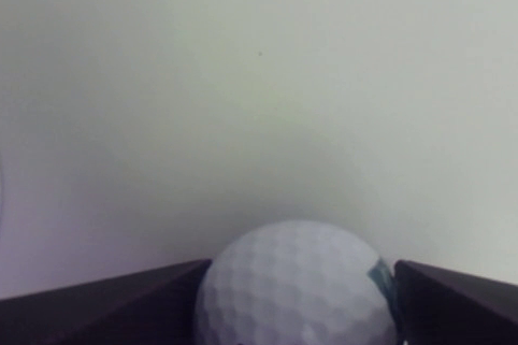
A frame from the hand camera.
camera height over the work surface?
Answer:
Approx. 0.124 m
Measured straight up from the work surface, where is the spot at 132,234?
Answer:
Approx. 0.000 m
